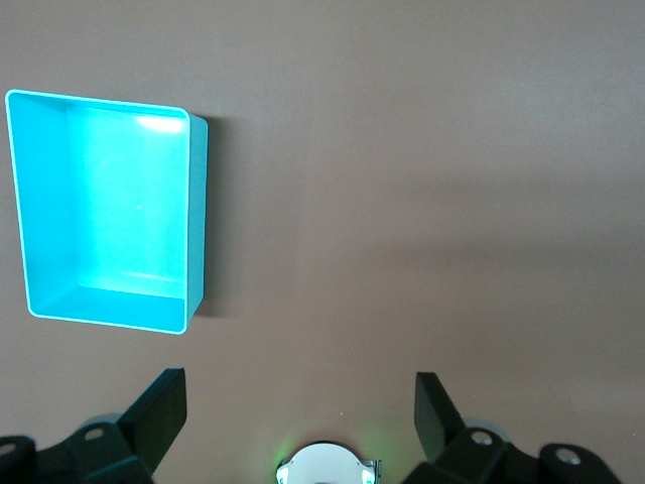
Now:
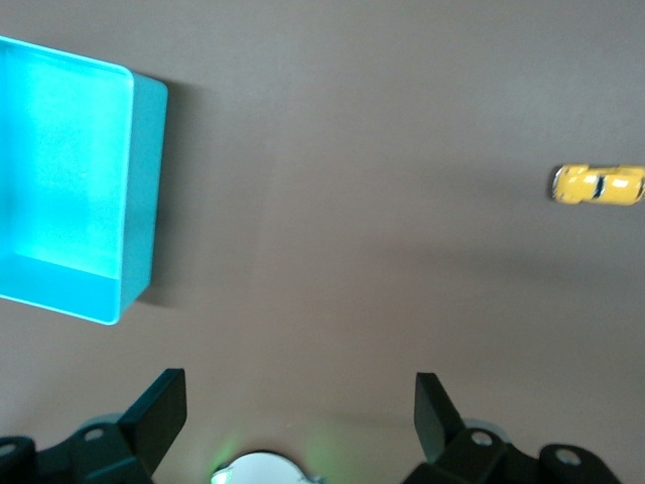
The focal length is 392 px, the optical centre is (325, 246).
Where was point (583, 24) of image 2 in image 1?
[552, 26]
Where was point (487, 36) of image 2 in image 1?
[475, 45]
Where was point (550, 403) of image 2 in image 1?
[577, 358]
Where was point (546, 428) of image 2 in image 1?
[576, 382]
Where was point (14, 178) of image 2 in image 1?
[77, 219]
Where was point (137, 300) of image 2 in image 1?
[195, 313]
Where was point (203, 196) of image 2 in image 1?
[245, 212]
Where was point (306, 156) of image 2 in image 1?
[333, 166]
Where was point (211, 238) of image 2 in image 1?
[256, 249]
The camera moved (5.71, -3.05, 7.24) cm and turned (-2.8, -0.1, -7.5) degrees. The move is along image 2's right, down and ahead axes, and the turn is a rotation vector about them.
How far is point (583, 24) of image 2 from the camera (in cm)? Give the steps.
In image 1: (552, 26)
Lens distortion: small
Without the rotation = (552, 26) rotated by (2.8, 0.1, 7.5) degrees = (588, 33)
Disparity in y = 33 - 24 = 9 px, too small to triangulate
Estimated depth ≈ 45.2 cm
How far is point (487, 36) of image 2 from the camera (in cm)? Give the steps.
In image 1: (475, 45)
Lens distortion: small
Without the rotation = (475, 45) rotated by (2.8, 0.1, 7.5) degrees = (507, 42)
Disparity in x = 507 - 487 = 20 px
Pixels from centre = 507 - 325 = 182 px
Depth = (focal length × move right - pixels from centre × move ahead) / disparity = (392 × 5.71 - 182 × 7.24) / 20 = (2238.32 - 1317.68) / 20 = 920.64 / 20 = 46.0 cm
